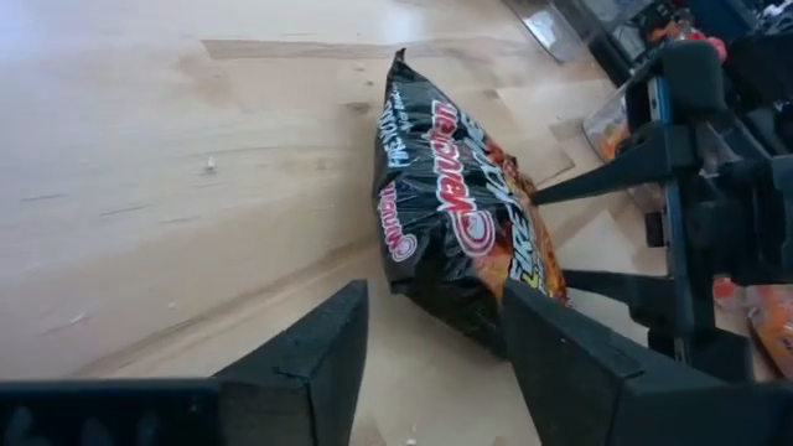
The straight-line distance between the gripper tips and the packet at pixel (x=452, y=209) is 1.6 inches.
